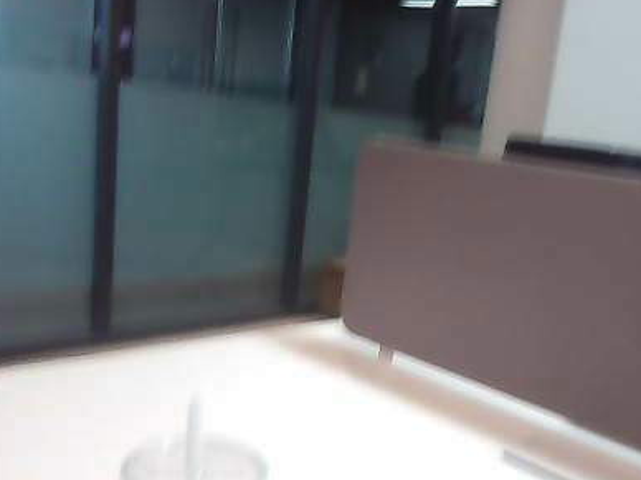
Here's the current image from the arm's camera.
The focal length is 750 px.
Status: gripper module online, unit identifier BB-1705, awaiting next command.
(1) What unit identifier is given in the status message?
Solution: BB-1705
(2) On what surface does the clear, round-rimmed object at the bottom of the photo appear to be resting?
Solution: On the pale table
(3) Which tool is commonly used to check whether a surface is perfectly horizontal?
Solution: A spirit level
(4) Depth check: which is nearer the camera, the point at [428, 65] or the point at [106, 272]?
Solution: The point at [106, 272].
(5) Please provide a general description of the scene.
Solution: The photo is a blurry indoor view that appears to show an office, with a pale table surface in the foreground and a brownish divider screen on the right. Framed, partly frosted glass panels stand in the background. The rim of a clear, round object with a pale, upright stick-like item is visible at the bottom edge.
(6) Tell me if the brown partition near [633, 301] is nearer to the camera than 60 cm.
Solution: No.
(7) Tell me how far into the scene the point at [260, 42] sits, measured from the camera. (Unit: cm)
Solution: About 334 cm.
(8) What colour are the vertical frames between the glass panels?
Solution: Black or very dark
